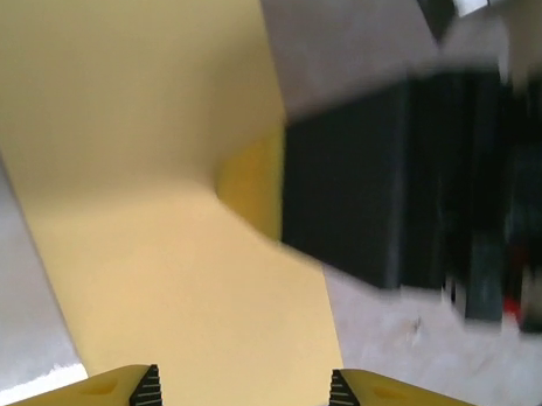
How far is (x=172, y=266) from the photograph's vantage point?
178 millimetres

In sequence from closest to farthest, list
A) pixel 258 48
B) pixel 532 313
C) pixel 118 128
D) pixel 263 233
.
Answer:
pixel 532 313 < pixel 263 233 < pixel 118 128 < pixel 258 48

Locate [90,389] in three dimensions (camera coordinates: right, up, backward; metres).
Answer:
(-0.031, -0.032, -0.076)

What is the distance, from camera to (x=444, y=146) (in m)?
0.123

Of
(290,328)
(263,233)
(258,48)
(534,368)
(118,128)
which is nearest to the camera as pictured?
(263,233)

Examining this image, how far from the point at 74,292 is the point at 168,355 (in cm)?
4.7

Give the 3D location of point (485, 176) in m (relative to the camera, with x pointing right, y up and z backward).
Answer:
(0.054, 0.006, -0.119)

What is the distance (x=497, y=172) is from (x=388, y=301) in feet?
0.452

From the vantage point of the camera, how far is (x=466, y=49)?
0.250 meters

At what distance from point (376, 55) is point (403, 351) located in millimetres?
154

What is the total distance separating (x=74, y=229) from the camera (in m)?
0.158

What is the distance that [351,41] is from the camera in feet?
0.694

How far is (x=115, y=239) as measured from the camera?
166 millimetres

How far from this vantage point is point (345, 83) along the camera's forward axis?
0.695 ft

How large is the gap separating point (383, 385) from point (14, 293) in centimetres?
12.7

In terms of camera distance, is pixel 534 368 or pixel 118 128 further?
pixel 534 368

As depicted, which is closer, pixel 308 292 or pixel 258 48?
pixel 258 48

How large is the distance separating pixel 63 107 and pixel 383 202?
10.9cm

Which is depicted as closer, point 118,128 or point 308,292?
point 118,128

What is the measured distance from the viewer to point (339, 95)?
211 mm

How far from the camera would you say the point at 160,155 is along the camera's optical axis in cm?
17.1

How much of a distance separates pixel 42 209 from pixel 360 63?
150 millimetres

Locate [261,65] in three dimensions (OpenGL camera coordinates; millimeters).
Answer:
(-4, 56, -189)
